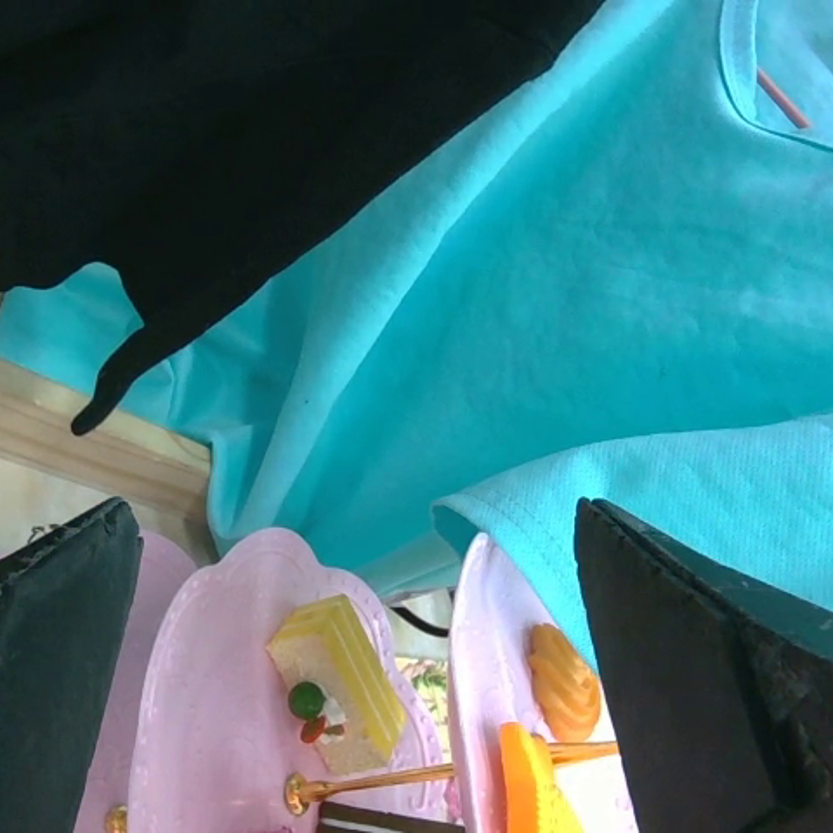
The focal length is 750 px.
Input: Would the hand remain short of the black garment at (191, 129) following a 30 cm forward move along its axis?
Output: No
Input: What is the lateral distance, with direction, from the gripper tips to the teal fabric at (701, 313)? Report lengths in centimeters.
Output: 13.2 cm right
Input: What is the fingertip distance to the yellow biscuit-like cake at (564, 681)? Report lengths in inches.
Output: 5.8 in
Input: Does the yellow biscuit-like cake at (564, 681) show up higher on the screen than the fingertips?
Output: No
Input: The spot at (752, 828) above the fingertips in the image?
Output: No
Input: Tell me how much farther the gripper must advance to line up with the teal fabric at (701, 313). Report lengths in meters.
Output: 0.132 m
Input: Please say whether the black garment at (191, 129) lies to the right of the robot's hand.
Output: No
